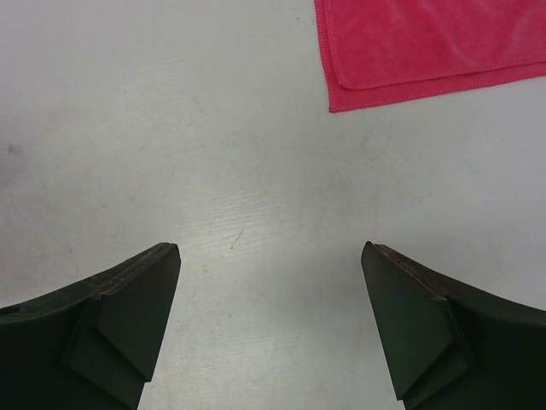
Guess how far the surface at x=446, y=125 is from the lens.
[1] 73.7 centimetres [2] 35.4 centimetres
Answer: 2
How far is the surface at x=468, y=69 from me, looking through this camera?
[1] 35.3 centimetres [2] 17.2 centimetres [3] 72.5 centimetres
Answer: 1
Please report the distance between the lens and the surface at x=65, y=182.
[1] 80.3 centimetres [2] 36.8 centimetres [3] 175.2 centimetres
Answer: 2
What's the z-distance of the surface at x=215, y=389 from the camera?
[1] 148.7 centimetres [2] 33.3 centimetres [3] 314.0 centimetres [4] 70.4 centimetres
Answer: 2
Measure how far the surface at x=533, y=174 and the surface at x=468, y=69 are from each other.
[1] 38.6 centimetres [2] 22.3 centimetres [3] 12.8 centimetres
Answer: 3
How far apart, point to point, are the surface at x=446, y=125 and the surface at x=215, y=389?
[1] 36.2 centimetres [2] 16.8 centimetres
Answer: 1
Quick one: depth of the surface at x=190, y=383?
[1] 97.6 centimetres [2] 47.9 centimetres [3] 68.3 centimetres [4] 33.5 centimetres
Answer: 4
